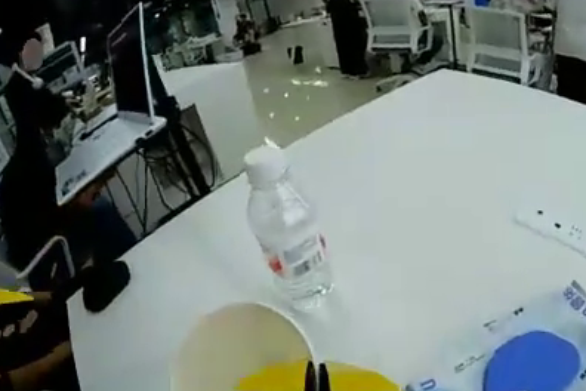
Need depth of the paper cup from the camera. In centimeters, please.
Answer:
13.8
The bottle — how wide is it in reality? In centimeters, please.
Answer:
5.2
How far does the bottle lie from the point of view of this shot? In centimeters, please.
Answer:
25.0
